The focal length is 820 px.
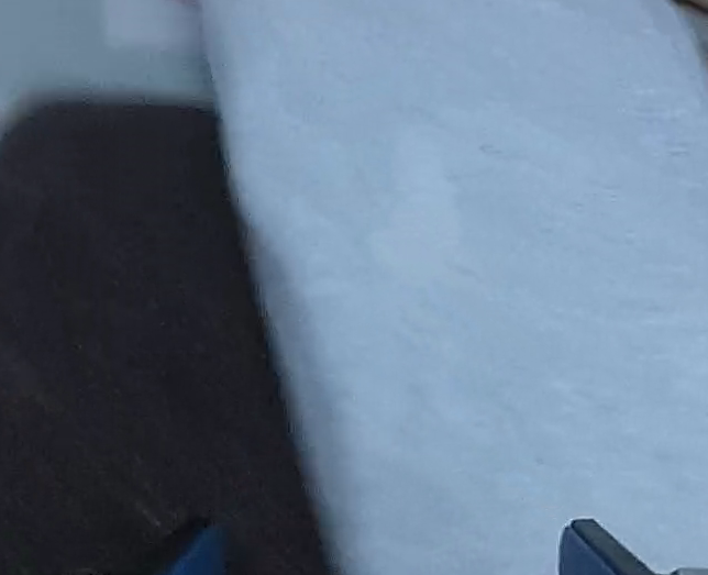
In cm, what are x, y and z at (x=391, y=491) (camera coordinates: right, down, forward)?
(0.9, 4.8, 18.8)

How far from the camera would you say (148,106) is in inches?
8.94

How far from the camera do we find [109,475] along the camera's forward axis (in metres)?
0.163

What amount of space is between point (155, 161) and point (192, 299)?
0.148ft

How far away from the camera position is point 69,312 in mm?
181

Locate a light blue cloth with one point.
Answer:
(482, 194)

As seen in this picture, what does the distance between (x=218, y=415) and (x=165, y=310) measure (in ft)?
0.095

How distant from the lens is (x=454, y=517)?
0.192 m

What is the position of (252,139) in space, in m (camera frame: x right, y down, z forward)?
(-0.029, -0.042, 0.225)

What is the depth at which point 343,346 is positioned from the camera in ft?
0.666

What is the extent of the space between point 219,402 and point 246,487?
2.1cm

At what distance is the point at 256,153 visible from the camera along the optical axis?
22.3 cm

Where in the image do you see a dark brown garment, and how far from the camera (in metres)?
(74, 349), 0.176 metres

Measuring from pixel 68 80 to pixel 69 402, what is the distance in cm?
10.0

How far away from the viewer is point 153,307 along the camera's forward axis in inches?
7.55

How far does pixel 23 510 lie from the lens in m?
0.150
